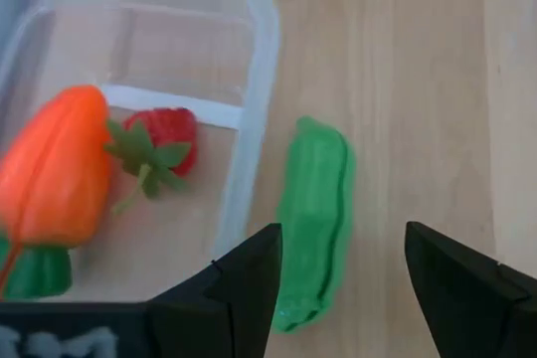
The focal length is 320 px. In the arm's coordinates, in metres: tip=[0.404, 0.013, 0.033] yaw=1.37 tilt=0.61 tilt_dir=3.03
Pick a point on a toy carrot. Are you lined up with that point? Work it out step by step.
Toy carrot: pixel (50, 180)
Spot straight below the gripper: (342, 237)
Error right in the image: about -0.108 m
Error up in the image: about 0.020 m
Image right, in the arm's axes = (cos(yaw), sin(yaw)) = (cos(1.37), sin(1.37)) = (0.199, 0.980)
Image up, in the arm's axes = (-sin(yaw), cos(yaw)) = (-0.980, 0.199)
Move = error right * image right + error up * image up = -0.108 * (0.199, 0.980) + 0.020 * (-0.980, 0.199) = (-0.041, -0.102) m
Target = tip + move = (0.404, 0.013) + (-0.041, -0.102) = (0.363, -0.089) m
Distance to move = sqrt((-0.041)^2 + (-0.102)^2) = 0.110 m
Lined up (within 0.02 m)? 0.110 >= 0.02, so no
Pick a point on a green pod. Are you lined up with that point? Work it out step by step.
Green pod: pixel (315, 204)
Spot straight below the gripper: (342, 237)
Error right in the image: about -0.009 m
Error up in the image: about 0.011 m
Image right, in the arm's axes = (cos(yaw), sin(yaw)) = (cos(1.37), sin(1.37)) = (0.199, 0.980)
Image up, in the arm's axes = (-sin(yaw), cos(yaw)) = (-0.980, 0.199)
Move = error right * image right + error up * image up = -0.009 * (0.199, 0.980) + 0.011 * (-0.980, 0.199) = (-0.013, -0.007) m
Target = tip + move = (0.404, 0.013) + (-0.013, -0.007) = (0.391, 0.006) m
Distance to move = sqrt((-0.013)^2 + (-0.007)^2) = 0.015 m
Lined up (within 0.02 m)? 0.015 < 0.02, so yes
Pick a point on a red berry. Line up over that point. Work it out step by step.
Red berry: pixel (169, 123)
Spot straight below the gripper: (342, 237)
Error right in the image: about -0.071 m
Error up in the image: about 0.046 m
Image right, in the arm's axes = (cos(yaw), sin(yaw)) = (cos(1.37), sin(1.37)) = (0.199, 0.980)
Image up, in the arm's axes = (-sin(yaw), cos(yaw)) = (-0.980, 0.199)
Move = error right * image right + error up * image up = -0.071 * (0.199, 0.980) + 0.046 * (-0.980, 0.199) = (-0.059, -0.060) m
Target = tip + move = (0.404, 0.013) + (-0.059, -0.060) = (0.345, -0.047) m
Distance to move = sqrt((-0.059)^2 + (-0.060)^2) = 0.084 m
Lined up to begin with (within 0.02 m)? 0.084 >= 0.02, so no
